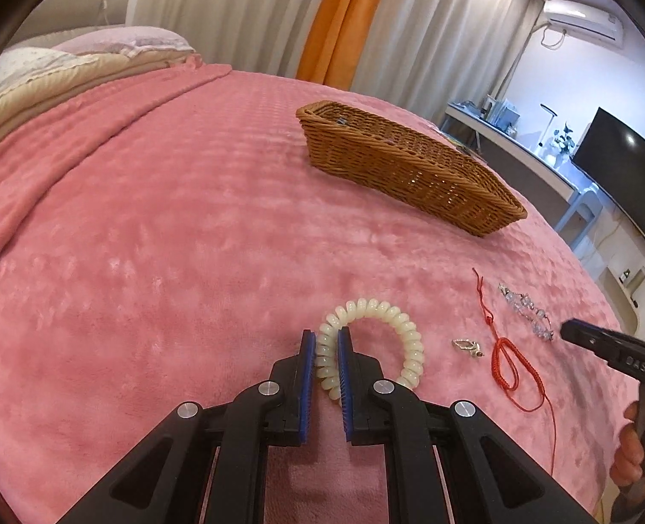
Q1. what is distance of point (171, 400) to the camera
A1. about 0.085 m

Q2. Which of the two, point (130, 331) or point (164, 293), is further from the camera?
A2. point (164, 293)

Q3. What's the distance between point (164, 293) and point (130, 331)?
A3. about 0.029 m

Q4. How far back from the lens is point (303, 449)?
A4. about 0.086 m

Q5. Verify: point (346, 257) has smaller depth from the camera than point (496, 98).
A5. yes

